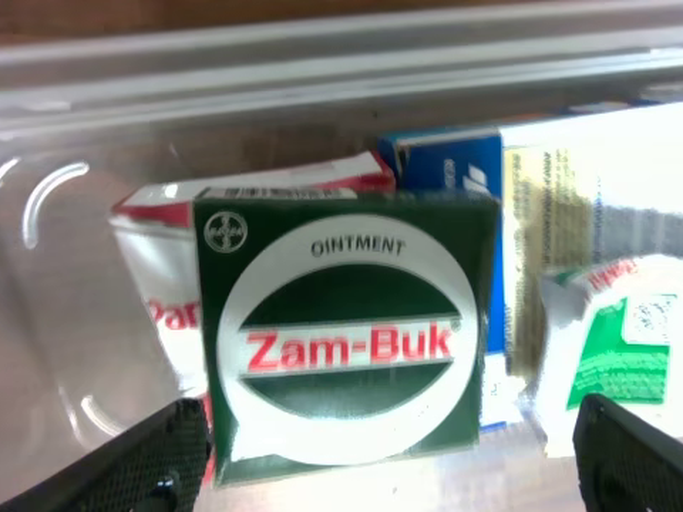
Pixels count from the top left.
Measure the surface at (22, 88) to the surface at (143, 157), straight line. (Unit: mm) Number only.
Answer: 35
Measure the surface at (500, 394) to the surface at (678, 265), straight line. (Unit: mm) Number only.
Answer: 65
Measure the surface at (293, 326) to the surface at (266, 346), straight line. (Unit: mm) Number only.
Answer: 7
